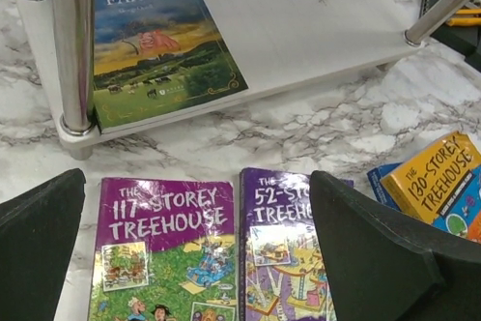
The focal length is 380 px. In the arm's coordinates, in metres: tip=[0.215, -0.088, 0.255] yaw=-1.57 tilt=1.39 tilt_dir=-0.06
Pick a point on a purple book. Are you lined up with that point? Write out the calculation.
Purple book: at (289, 320)
Going straight down, the gripper lands at: (138, 268)
Error right in the image ≈ 0.145 m
Error up in the image ≈ -0.040 m
Image right, in the arm's axes = (cos(yaw), sin(yaw)) = (cos(-1.57), sin(-1.57)) = (0.001, -1.000)
Image up, in the arm's axes = (-sin(yaw), cos(yaw)) = (1.000, 0.001)
Move = error right * image right + error up * image up = 0.145 * (0.001, -1.000) + (-0.040) * (1.000, 0.001) = (-0.040, -0.145) m
Goal = tip + move = (0.215, -0.088) + (-0.040, -0.145) = (0.175, -0.233) m
Distance to move = sqrt((-0.040)^2 + (-0.145)^2) = 0.150 m
Lined up (within 0.02 m)? 0.150 >= 0.02, so no
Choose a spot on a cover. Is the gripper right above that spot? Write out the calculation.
Cover: at (447, 189)
Going straight down, the gripper lands at: (138, 268)
Error right in the image ≈ 0.353 m
Error up in the image ≈ 0.100 m
Image right, in the arm's axes = (cos(yaw), sin(yaw)) = (cos(-1.57), sin(-1.57)) = (0.001, -1.000)
Image up, in the arm's axes = (-sin(yaw), cos(yaw)) = (1.000, 0.001)
Move = error right * image right + error up * image up = 0.353 * (0.001, -1.000) + 0.100 * (1.000, 0.001) = (0.100, -0.353) m
Goal = tip + move = (0.215, -0.088) + (0.100, -0.353) = (0.315, -0.441) m
Distance to move = sqrt(0.100^2 + (-0.353)^2) = 0.367 m
Lined up (within 0.02 m)? 0.367 >= 0.02, so no
